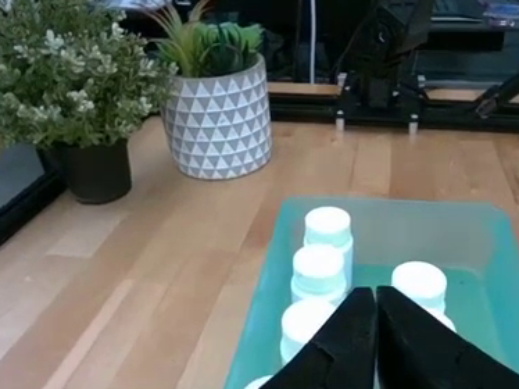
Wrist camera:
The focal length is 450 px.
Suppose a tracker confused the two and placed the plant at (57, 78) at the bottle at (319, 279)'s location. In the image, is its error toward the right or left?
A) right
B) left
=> A
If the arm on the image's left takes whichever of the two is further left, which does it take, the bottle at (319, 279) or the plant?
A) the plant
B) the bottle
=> A
